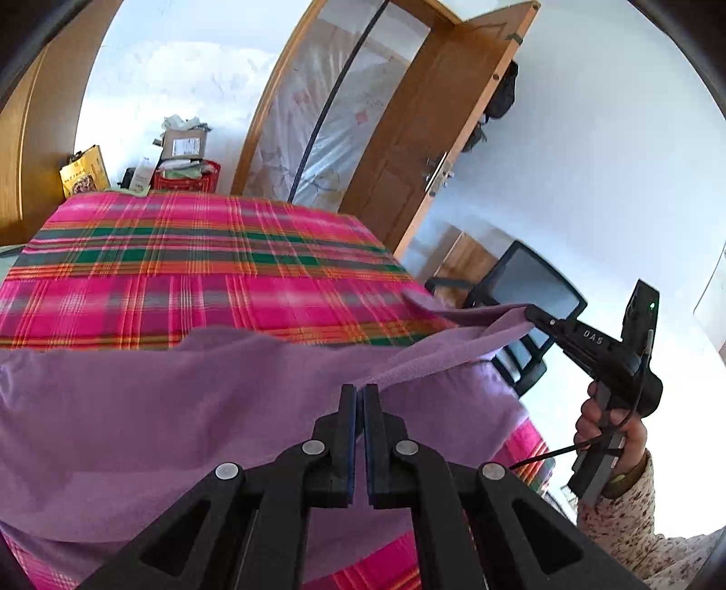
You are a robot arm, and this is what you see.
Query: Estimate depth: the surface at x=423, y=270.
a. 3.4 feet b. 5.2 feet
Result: b
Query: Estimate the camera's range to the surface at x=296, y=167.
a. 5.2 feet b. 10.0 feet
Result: a
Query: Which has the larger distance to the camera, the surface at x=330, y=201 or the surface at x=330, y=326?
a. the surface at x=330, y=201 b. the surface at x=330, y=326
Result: a
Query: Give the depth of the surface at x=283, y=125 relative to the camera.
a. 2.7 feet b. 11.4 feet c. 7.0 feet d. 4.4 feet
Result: d
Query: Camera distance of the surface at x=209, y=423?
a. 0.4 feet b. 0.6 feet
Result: b
